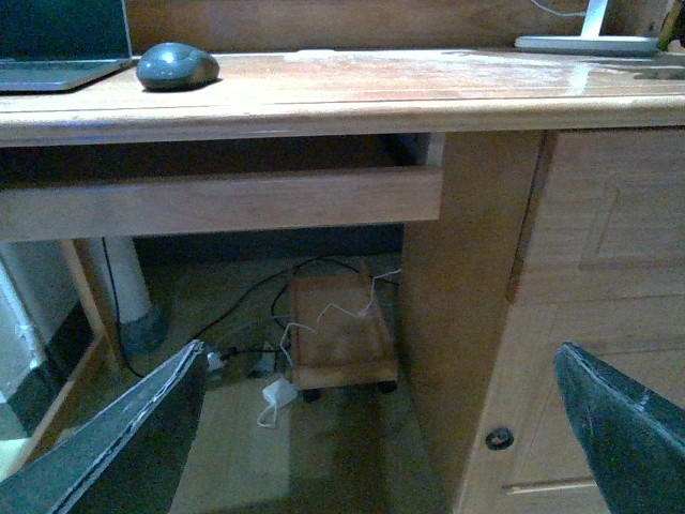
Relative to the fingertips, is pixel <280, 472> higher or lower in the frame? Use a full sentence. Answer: In the frame, pixel <280, 472> appears lower than the fingertips.
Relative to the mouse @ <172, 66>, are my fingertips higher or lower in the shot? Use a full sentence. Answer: In the shot, the fingertips appear lower than the mouse @ <172, 66>.
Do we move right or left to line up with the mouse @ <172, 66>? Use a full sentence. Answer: The mouse @ <172, 66> is positioned to the gripper's left.
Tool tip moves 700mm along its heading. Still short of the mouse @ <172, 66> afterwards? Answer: No
